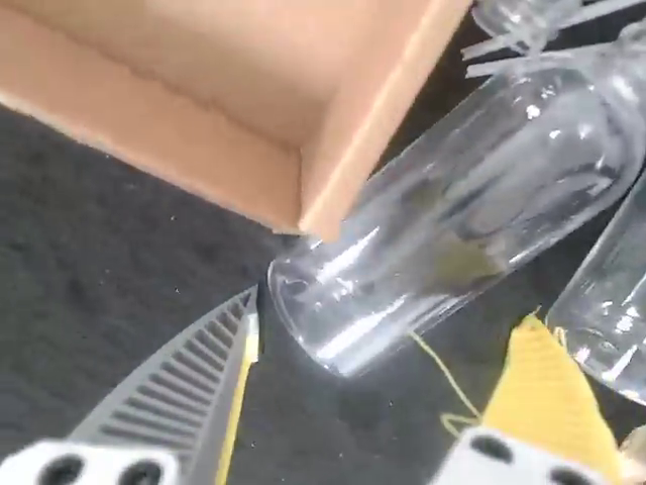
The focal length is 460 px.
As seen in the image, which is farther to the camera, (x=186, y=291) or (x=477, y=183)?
(x=186, y=291)

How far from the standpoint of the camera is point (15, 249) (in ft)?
0.526

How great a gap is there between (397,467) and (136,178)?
0.151 m

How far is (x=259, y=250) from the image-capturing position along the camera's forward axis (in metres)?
0.155

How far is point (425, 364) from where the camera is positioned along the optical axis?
0.555 feet

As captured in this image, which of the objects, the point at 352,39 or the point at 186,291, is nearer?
the point at 352,39

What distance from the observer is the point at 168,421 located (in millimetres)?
85

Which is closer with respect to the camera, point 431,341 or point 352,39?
point 352,39

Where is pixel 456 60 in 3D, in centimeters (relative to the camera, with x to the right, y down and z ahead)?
(4.0, -4.9, 12.9)

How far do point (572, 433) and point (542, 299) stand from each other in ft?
0.268

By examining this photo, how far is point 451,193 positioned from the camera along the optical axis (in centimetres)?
11.9

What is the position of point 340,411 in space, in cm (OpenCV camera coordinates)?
(1.1, 6.8, 18.0)

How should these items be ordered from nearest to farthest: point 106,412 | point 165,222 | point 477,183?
point 106,412 < point 477,183 < point 165,222

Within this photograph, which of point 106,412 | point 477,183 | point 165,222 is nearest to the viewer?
point 106,412

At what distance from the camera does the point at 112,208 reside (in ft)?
0.500

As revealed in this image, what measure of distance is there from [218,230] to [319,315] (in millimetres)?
49

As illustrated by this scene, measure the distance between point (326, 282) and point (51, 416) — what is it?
0.466 ft

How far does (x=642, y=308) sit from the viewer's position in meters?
0.126

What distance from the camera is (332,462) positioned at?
7.50 inches

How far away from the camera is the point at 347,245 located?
12.4 centimetres

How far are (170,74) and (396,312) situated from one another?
0.305ft

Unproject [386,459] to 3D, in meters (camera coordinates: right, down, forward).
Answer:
(0.030, 0.091, 0.188)
